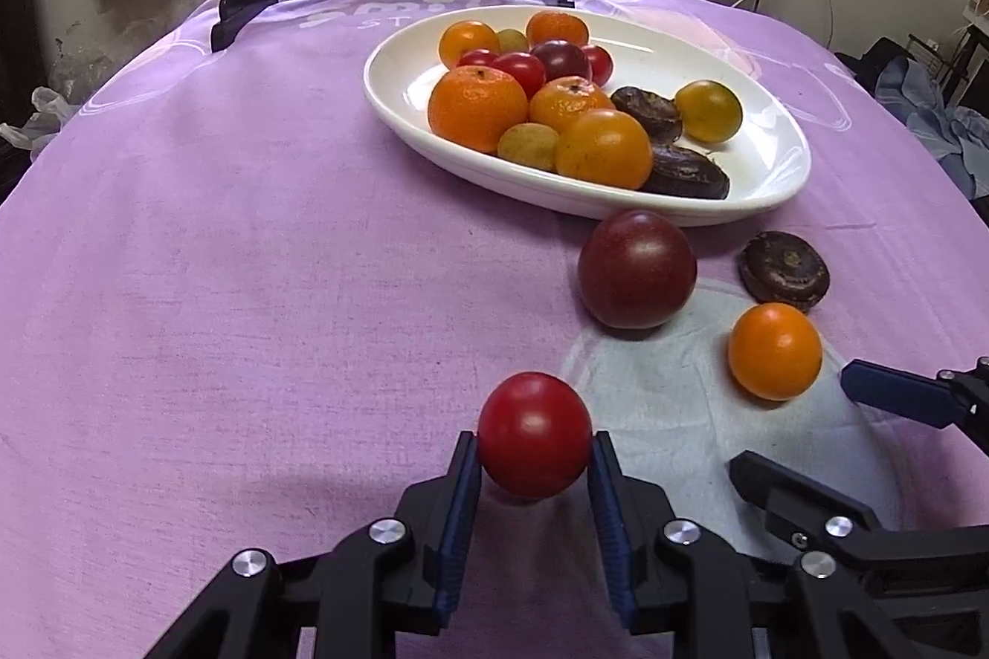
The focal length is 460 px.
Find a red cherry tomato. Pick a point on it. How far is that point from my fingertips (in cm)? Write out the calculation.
Where the fingertips would meet: pixel (531, 453), depth ≈ 13.1 cm
Red cherry tomato: pixel (532, 426), depth ≈ 10.5 cm
Forward = object depth - fingertip depth = 10.5 - 13.1 = -2.6 cm
Right of the fingertips ≈ 0.0 cm
Down from the fingertips ≈ -1.3 cm
Total distance = √(forward² + right² + down²) = √((-2.6)² + 0.0² + (-1.3)²) = 2.9 cm
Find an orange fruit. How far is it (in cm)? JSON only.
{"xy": [776, 352], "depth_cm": 13.7}
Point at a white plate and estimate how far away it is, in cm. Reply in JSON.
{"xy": [768, 158], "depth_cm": 22.8}
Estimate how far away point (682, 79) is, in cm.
28.8
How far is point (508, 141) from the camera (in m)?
0.17
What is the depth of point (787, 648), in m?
0.06
